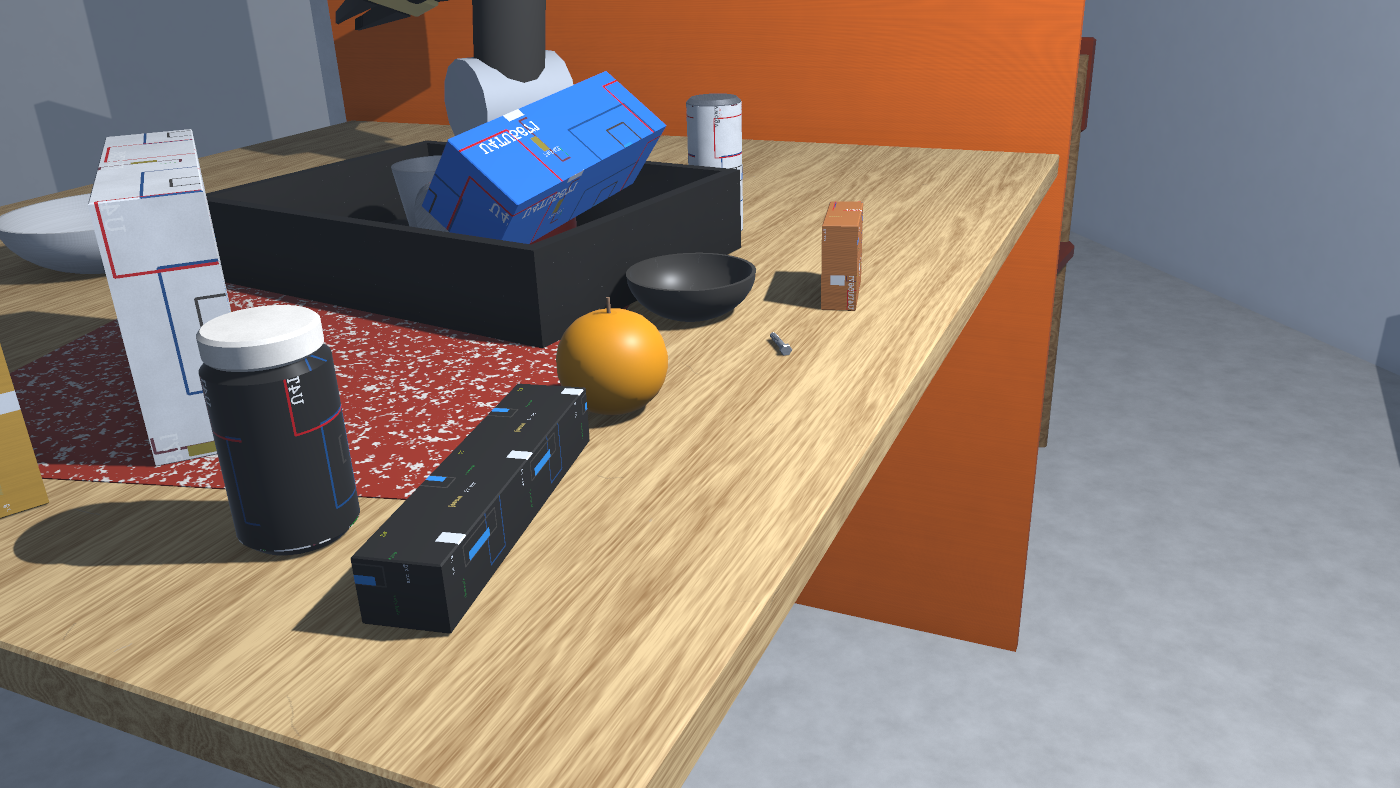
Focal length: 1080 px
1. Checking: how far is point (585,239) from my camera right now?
around 0.820 m
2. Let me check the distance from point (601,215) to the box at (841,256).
around 0.336 m
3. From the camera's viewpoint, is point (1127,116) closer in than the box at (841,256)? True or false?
false
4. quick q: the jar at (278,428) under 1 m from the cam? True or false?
true
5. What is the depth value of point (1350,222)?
around 2.726 m
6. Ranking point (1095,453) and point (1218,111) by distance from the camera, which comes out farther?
point (1218,111)
